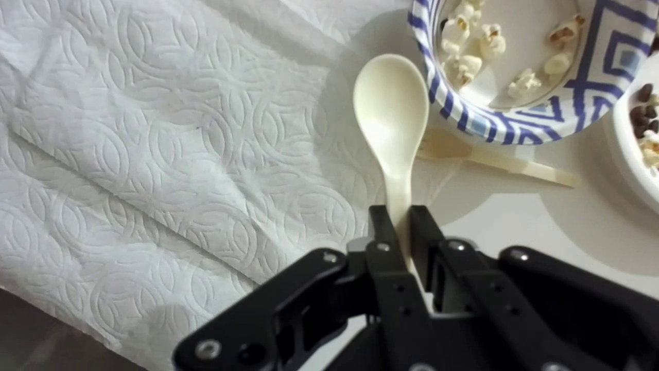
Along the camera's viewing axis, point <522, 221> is 285 mm out.
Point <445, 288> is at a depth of 124 mm.
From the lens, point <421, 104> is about 177 mm away.
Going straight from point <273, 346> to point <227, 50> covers 227 mm.
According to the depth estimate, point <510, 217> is 284 mm from the camera.
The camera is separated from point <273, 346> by 87 mm.
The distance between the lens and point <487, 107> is 265 mm.
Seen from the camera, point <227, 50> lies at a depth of 262 mm.
